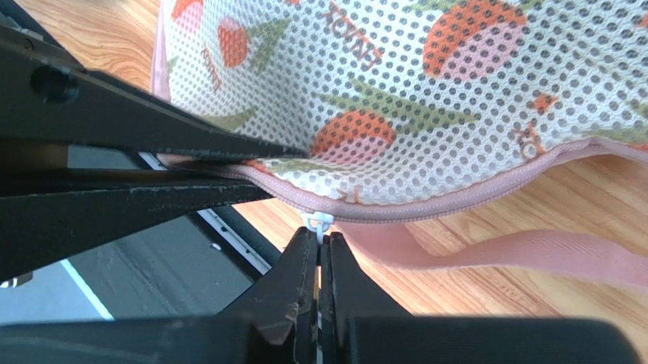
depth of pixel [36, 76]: 9 cm
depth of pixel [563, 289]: 17 cm
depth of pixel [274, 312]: 8 cm
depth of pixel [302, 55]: 15 cm
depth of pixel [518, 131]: 12 cm
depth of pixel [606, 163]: 16 cm
